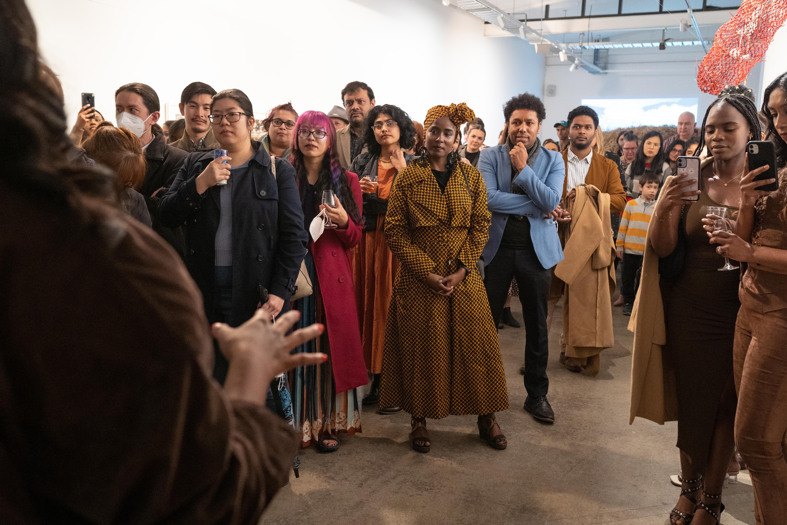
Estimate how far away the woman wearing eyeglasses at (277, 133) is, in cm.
341.0
